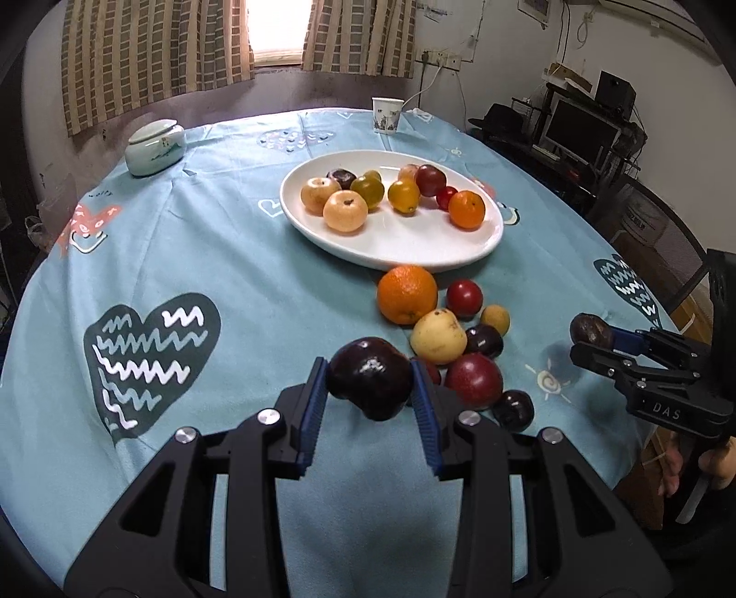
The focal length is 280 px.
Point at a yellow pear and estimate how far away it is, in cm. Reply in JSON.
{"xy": [438, 337], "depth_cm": 17.8}
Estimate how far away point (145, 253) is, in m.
0.242
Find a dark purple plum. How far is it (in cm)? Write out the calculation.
Pixel: (370, 378)
Endpoints: (335, 352), (408, 399)
Size in pixels = √((408 - 335)² + (399 - 352)²) = 87 px
Actual size ≈ 3.5 cm
Depth = focal length · actual size / size in pixels = 280 · 3.5 / 87 = 11.3 cm
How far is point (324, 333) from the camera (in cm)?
20.6
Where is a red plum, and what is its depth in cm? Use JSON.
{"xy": [474, 381], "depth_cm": 15.8}
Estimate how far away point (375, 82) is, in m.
1.004
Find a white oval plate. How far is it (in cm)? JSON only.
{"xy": [396, 239], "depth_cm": 28.5}
